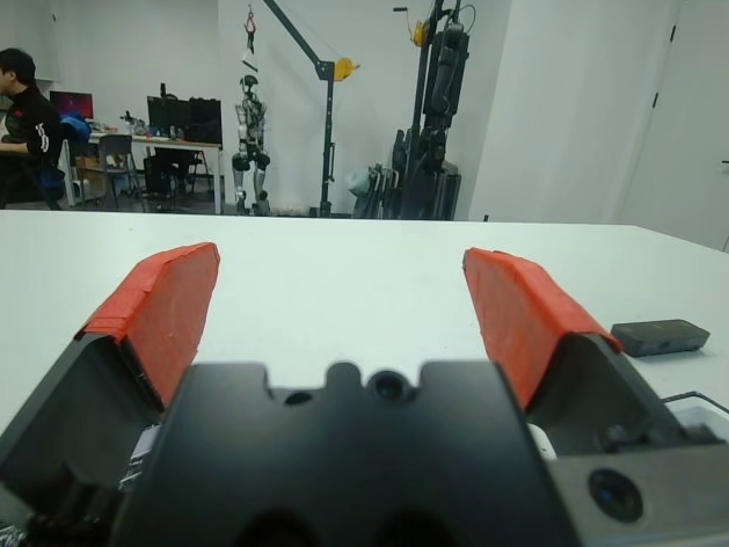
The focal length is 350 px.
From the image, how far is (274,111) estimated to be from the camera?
8.592 feet

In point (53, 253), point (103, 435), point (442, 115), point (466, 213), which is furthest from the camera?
point (466, 213)

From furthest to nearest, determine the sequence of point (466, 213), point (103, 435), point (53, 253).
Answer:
point (466, 213)
point (53, 253)
point (103, 435)

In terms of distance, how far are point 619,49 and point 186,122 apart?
3.20m

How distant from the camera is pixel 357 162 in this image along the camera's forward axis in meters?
2.76

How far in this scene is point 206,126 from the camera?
9.951 feet

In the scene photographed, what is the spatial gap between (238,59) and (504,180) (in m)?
2.00

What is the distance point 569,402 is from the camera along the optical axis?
80 millimetres

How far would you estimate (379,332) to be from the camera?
11.97 inches

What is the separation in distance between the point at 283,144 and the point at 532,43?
1.71m

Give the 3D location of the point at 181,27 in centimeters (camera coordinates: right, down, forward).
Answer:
(-169.4, -227.9, 317.6)

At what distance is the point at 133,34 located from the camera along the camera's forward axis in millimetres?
3178

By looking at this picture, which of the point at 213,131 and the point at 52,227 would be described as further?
the point at 213,131

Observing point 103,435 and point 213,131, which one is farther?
point 213,131

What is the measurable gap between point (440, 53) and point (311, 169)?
1.51 metres

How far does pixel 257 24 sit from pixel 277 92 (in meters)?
0.43

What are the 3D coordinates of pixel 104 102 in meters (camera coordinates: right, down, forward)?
(-2.594, -1.712, 3.363)

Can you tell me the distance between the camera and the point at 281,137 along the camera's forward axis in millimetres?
2677

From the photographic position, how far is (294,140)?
2.69 m

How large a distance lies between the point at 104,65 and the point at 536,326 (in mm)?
4558

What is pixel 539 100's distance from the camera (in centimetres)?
206.9

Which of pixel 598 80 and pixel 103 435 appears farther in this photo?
pixel 598 80

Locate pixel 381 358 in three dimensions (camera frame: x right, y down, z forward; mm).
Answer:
(13, 65, 267)
